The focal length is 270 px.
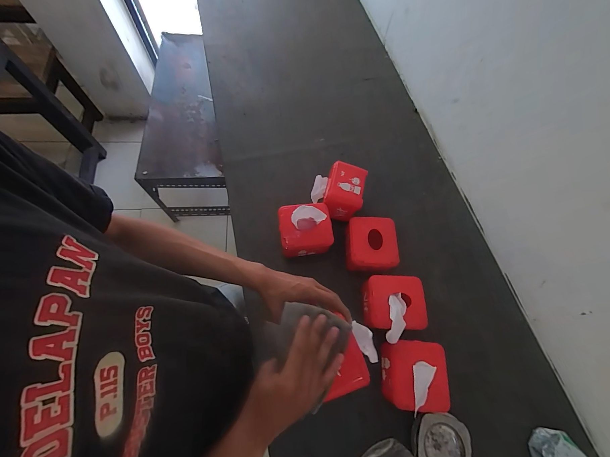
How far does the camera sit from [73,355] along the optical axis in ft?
0.65

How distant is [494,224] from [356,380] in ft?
2.09

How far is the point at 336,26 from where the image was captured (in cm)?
104.2

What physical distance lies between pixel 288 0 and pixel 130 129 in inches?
50.13

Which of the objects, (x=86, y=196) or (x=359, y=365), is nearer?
(x=86, y=196)

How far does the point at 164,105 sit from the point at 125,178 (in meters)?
0.59

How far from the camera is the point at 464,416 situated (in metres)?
0.57

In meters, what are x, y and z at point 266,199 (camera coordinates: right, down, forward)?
(-0.110, -0.082, 0.756)

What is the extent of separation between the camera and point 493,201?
761mm

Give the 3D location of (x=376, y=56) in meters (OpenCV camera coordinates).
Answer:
(0.266, -0.639, 0.980)

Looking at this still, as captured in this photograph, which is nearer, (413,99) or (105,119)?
(413,99)

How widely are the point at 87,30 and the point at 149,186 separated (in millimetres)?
902

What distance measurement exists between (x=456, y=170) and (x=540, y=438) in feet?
2.26

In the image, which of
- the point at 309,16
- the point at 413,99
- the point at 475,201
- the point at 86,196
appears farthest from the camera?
the point at 309,16

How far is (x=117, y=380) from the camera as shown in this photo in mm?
228

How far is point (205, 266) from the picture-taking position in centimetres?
42.7

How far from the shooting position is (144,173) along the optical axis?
1121mm

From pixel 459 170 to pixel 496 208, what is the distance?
0.511 ft

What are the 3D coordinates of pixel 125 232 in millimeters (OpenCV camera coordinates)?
(-259, 6, 382)

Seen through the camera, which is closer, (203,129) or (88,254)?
(88,254)

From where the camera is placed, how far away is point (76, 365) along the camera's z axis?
0.20 meters

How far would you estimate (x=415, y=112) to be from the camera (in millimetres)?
912

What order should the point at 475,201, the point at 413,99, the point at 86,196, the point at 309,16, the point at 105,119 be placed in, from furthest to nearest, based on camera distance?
the point at 105,119 → the point at 309,16 → the point at 413,99 → the point at 475,201 → the point at 86,196
